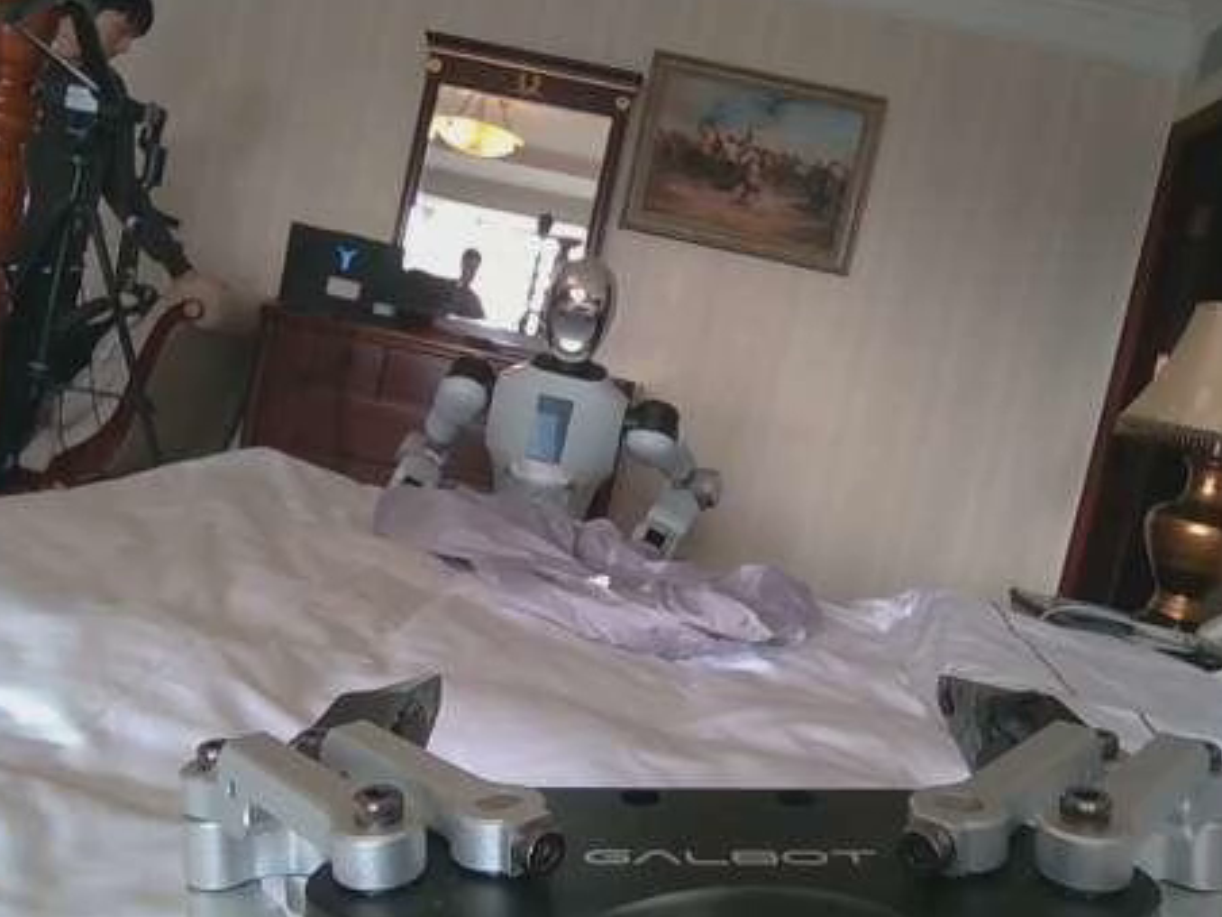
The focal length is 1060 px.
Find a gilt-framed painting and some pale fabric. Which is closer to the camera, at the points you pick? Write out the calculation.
Gilt-framed painting: pixel (752, 160), depth ≈ 361.7 cm
Pale fabric: pixel (14, 664), depth ≈ 68.6 cm
Depths: 68.6 < 361.7
Closer: pale fabric
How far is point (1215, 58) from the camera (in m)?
3.337
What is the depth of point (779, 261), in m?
3.641
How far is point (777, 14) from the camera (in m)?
3.592
